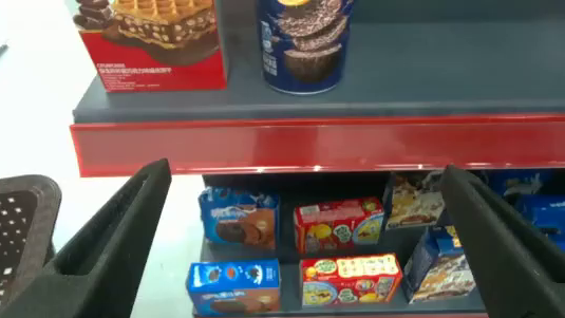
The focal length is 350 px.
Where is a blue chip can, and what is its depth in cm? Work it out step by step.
Location: (303, 42)
Opposite edges: (261, 47), (346, 47)
Apparent size = 346 − 261 = 85 px
True size ≈ 6.2 cm
Distance = focal length × true size / apparent size = 350 × 6.2 / 85 = 25.5 cm
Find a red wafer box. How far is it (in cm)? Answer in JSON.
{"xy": [156, 42], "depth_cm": 23.8}
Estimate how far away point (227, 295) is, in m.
0.524
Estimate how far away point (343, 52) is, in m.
0.254
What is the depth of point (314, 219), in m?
0.601
